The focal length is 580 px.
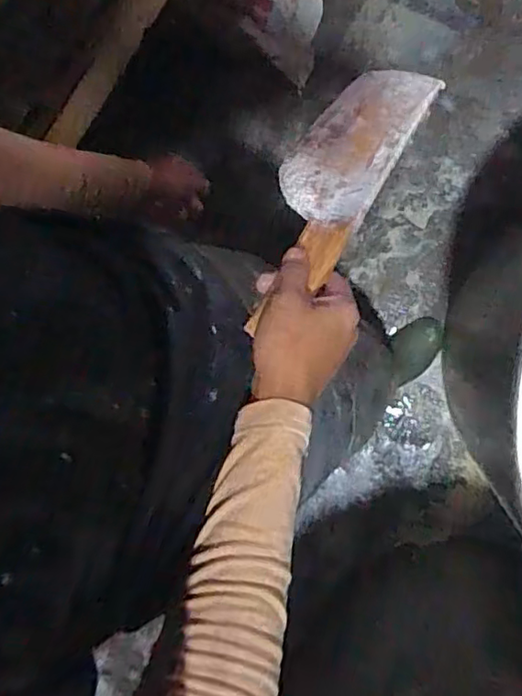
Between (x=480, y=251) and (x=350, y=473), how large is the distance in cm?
62.7

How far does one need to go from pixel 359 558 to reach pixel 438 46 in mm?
1318

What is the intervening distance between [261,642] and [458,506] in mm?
1145

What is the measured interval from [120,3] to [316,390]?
65.5cm

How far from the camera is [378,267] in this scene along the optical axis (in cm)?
143.3

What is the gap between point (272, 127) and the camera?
4.839ft

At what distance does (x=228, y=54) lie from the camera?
4.712 ft

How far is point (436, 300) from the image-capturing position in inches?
54.83

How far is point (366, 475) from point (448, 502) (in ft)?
0.66

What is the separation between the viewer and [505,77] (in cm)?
136.3

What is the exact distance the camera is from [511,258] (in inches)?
52.32

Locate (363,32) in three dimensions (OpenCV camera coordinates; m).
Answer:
(0.282, -0.880, 1.439)

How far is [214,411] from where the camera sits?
44.2 cm

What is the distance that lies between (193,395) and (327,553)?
1188 mm

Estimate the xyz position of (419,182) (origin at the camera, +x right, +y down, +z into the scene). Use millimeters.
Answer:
(415, -431, 1407)

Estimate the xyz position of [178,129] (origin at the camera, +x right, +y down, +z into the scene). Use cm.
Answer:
(-21.3, -57.0, 145.4)

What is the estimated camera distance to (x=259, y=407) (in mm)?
429

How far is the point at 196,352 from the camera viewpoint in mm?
436
